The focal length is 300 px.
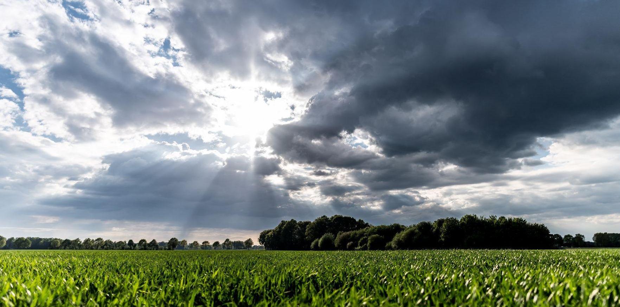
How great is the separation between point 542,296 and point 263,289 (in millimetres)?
4288

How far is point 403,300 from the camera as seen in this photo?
438cm

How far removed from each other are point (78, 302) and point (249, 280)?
9.36 feet

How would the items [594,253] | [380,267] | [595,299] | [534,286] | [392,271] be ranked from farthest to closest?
[594,253]
[380,267]
[392,271]
[534,286]
[595,299]

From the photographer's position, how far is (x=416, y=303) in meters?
4.04

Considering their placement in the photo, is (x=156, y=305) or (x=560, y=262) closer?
(x=156, y=305)

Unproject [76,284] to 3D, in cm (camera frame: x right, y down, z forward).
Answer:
(-470, 264, 603)

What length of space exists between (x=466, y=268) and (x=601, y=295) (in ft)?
16.8

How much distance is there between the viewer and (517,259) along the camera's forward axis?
13883 millimetres

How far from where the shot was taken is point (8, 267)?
10.2m

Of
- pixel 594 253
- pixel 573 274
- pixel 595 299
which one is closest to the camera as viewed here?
pixel 595 299

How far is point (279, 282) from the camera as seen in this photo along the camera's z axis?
5.79 meters

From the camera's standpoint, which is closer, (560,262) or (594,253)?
(560,262)

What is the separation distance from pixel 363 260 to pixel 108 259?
46.3ft

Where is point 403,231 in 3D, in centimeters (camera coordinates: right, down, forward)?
(2037, 1704, 6538)

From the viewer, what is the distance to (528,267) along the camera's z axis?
8.85 metres

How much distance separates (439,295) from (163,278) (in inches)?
241

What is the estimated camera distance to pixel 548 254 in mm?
19078

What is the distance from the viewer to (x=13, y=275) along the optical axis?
7316 millimetres

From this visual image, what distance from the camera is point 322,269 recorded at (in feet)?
29.6

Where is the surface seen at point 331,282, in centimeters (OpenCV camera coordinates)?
(46, 285, 661)

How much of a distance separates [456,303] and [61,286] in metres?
6.47

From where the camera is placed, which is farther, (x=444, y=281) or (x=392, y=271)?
(x=392, y=271)
